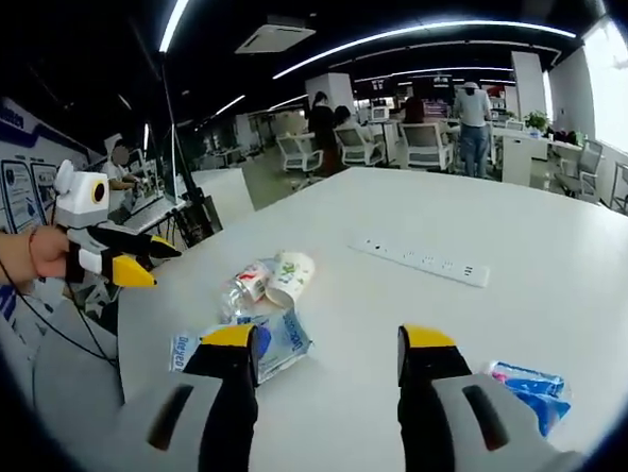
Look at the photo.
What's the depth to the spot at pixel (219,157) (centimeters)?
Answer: 483.0
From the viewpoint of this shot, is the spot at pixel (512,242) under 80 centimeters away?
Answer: yes
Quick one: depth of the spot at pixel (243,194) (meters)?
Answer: 2.101
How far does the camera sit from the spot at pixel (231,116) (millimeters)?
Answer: 4653
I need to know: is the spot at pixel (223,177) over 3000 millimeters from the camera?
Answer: no
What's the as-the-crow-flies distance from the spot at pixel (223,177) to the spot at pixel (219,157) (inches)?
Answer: 138.5
